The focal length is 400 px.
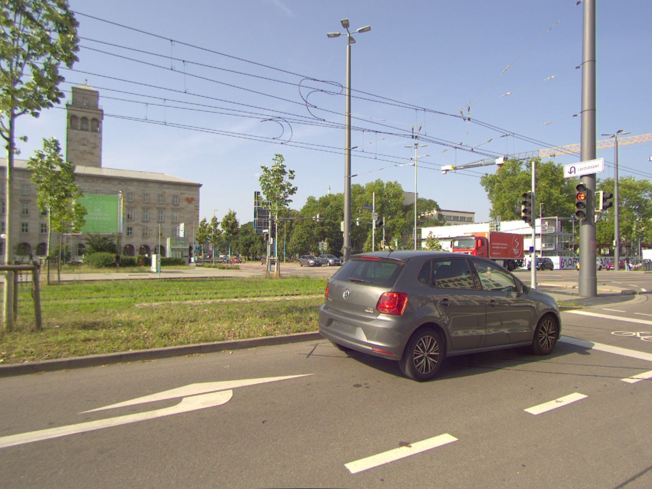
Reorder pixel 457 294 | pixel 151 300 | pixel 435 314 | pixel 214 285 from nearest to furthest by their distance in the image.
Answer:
pixel 435 314 → pixel 457 294 → pixel 151 300 → pixel 214 285

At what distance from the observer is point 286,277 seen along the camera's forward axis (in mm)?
17910

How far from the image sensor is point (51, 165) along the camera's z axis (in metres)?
15.2

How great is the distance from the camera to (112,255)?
4161 cm

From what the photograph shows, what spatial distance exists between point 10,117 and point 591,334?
998 cm

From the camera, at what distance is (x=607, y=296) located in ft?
41.4

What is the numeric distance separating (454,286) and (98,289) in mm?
11349

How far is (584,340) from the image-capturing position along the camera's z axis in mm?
6747

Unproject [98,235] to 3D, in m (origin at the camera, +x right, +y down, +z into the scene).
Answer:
(-26.67, -1.01, 45.65)

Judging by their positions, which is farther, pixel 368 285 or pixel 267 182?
pixel 267 182

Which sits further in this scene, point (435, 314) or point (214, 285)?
point (214, 285)

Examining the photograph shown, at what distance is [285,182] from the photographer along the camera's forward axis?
19986mm

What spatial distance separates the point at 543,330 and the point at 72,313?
319 inches

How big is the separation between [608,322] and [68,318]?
34.2 ft

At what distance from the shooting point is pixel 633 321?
28.3ft

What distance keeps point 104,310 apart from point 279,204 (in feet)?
42.2

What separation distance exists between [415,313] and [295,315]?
3380mm

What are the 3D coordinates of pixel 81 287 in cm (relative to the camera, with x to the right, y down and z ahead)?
(-767, 131, 1223)

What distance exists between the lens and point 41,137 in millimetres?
14944

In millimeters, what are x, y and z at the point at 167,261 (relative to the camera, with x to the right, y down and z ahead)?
(-18301, 1850, 45488)

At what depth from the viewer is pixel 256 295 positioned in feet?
35.0

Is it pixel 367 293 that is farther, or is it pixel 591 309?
pixel 591 309

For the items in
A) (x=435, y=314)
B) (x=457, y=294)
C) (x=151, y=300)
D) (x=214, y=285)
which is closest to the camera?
(x=435, y=314)
